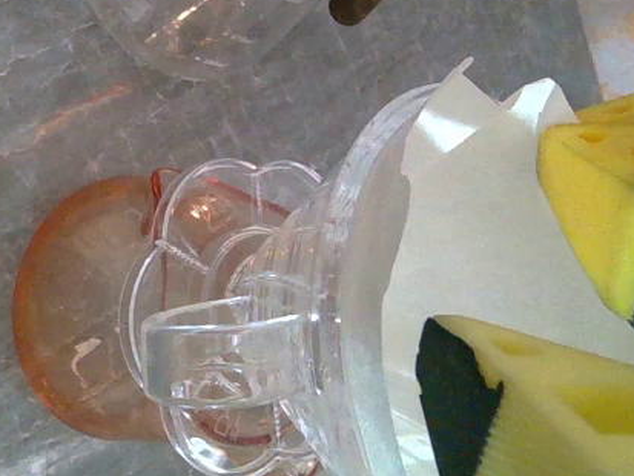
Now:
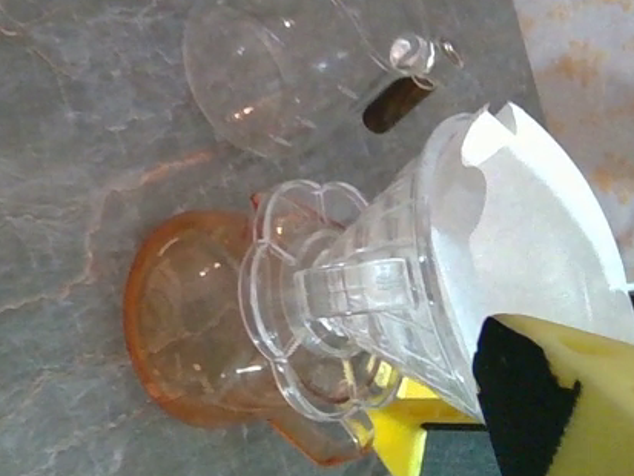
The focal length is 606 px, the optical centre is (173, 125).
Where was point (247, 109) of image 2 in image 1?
[177, 21]
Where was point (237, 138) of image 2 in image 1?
[162, 62]
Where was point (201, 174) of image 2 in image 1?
[120, 112]
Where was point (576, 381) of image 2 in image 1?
on the gripper
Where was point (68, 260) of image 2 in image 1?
out of view
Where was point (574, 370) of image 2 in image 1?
on the gripper
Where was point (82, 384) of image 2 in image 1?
out of view
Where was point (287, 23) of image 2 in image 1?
out of view
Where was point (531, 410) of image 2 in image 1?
on the gripper
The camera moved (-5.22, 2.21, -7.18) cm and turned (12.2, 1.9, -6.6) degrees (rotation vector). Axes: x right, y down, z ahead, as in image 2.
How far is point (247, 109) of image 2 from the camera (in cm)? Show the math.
Same point in image 1: (177, 21)
Lens distortion: small
Corrected for the turn = (177, 21) rotated by (-12.2, -1.9, 6.6) degrees = (161, 151)
Disparity in x = 161 - 247 = -86 px
Pixels from centre = 161 - 173 = -12 px
Depth = (focal length · move right - pixels from centre · move ahead) / disparity = (606 · (-5.22) - (-12) · (-7.18)) / (-86) = (-3163.32 - 86.16) / (-86) = -3249.48 / (-86) = 37.8 cm
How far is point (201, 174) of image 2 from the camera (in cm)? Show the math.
Same point in image 1: (120, 112)
Lens distortion: small
Corrected for the turn = (120, 112) rotated by (-12.2, -1.9, 6.6) degrees = (93, 235)
Disparity in x = 93 - 201 = -108 px
Pixels from centre = 93 - 173 = -80 px
Depth = (focal length · move right - pixels from centre · move ahead) / disparity = (606 · (-5.22) - (-80) · (-7.18)) / (-108) = (-3163.32 - 574.4) / (-108) = -3737.72 / (-108) = 34.6 cm
